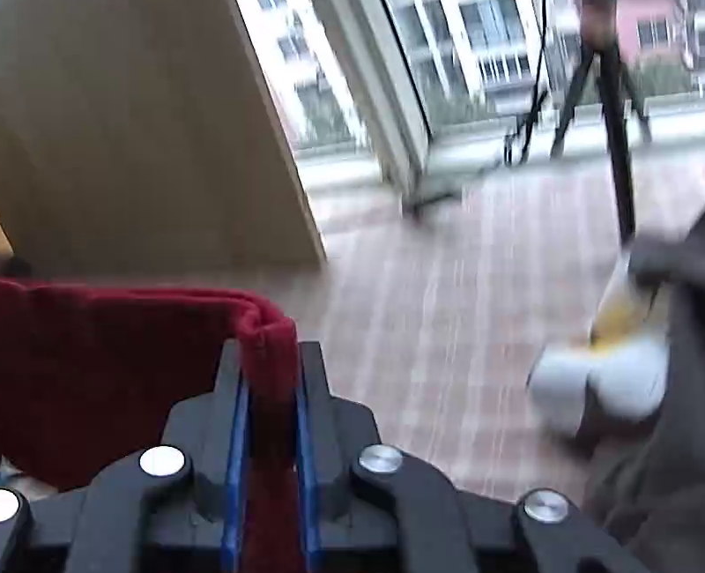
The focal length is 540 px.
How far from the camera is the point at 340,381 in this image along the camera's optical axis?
0.51 meters

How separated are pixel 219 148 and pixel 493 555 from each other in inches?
21.59

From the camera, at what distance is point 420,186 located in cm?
65.2

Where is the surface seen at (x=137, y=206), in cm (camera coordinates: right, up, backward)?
(-27.7, 10.0, -65.5)

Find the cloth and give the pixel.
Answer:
[59, 349]

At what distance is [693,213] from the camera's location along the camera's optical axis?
1.578 ft

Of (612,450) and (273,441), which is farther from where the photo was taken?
(612,450)

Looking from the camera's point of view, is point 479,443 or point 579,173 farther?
point 579,173

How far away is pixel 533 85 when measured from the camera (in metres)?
0.57

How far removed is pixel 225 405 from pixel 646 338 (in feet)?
1.04

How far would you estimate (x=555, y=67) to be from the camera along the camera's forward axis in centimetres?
54.3

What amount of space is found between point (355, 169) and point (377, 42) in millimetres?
211

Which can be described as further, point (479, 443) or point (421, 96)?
point (421, 96)

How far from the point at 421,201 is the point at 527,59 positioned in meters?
0.21

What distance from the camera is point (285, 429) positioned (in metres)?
0.11

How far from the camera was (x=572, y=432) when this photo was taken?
36.1 cm

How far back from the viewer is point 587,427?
340 millimetres

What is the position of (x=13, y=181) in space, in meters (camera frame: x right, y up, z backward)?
(-0.521, 0.153, -0.710)

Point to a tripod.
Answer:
[611, 97]
